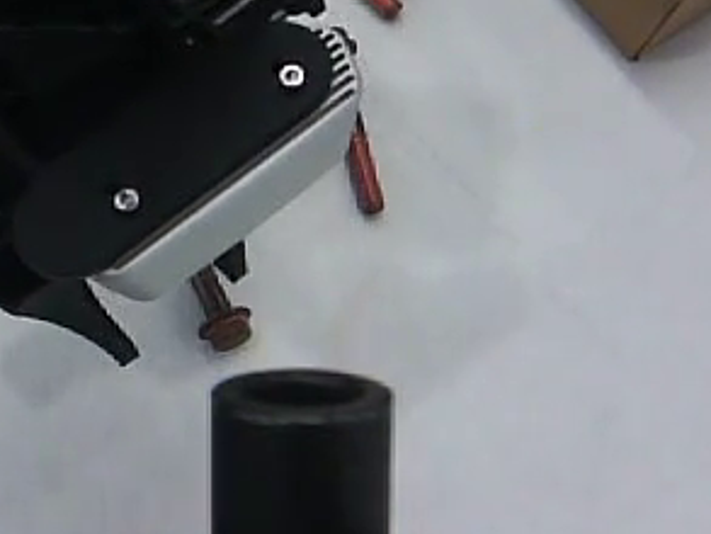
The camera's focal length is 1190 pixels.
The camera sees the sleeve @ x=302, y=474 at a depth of 11 centimetres.
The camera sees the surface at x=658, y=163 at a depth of 48 centimetres.
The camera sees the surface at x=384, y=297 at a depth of 44 centimetres.
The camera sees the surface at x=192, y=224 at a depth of 22 centimetres.
